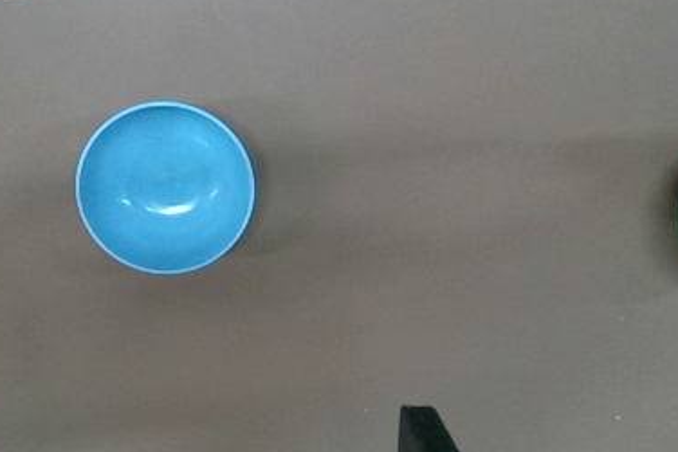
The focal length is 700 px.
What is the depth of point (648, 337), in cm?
62.7
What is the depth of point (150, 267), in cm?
54.8
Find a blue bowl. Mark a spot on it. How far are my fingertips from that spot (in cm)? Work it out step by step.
Where the fingertips would meet: pixel (196, 421), depth ≈ 16.4 cm
Blue bowl: pixel (164, 184), depth ≈ 57.6 cm
Ahead = object depth − fingertip depth = 57.6 − 16.4 = 41.2 cm
Right of the fingertips ≈ -5.1 cm
Down from the fingertips ≈ -4.0 cm
Distance = √(ahead² + right² + down²) = √(41.2² + (-5.1)² + (-4.0)²) = 41.7 cm
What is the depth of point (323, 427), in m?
0.633
